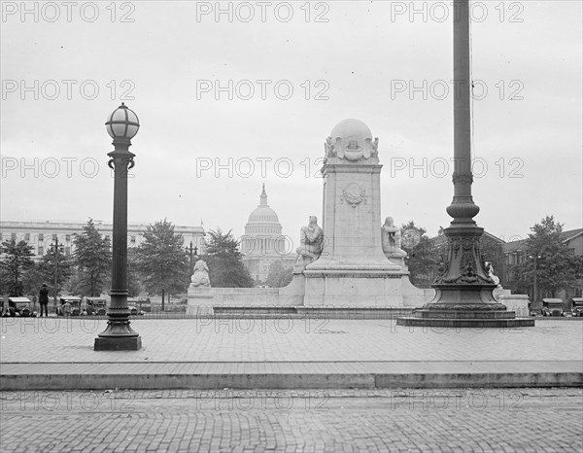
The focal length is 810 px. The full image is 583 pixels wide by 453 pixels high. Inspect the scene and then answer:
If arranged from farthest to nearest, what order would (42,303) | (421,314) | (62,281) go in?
1. (62,281)
2. (42,303)
3. (421,314)

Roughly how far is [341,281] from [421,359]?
76.2 ft

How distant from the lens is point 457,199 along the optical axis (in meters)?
23.6

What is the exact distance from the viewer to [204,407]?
9.59 metres

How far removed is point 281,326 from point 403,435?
1659 cm

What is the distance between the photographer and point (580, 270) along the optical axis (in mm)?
64750

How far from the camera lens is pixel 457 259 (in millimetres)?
23281

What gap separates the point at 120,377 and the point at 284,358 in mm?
3378

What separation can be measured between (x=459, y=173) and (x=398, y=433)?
1634 cm

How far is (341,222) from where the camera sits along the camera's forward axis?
125 ft

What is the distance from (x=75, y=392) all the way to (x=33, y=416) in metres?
1.79

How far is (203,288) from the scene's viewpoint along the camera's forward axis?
123ft

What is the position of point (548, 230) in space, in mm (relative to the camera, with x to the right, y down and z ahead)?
(20875, 355, 65438)

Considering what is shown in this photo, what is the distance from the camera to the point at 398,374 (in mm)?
11195

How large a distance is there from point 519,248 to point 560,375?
67.5m

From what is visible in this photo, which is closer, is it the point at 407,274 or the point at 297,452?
the point at 297,452

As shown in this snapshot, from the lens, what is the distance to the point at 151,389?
1091 cm

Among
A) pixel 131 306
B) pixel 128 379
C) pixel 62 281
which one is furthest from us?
pixel 62 281

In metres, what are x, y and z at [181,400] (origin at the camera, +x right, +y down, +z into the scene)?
(-1.39, 2.18, 10.13)

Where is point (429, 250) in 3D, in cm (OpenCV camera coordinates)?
(1159, 199, 6744)

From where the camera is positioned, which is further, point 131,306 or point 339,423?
point 131,306

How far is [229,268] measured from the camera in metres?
64.9
